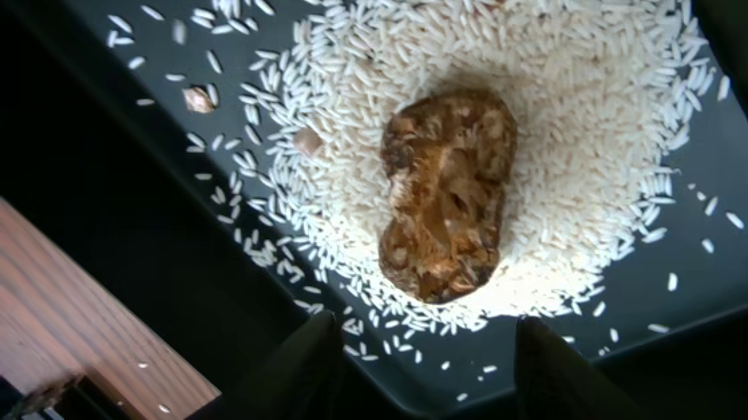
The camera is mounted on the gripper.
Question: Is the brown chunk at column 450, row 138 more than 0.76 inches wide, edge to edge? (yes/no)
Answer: yes

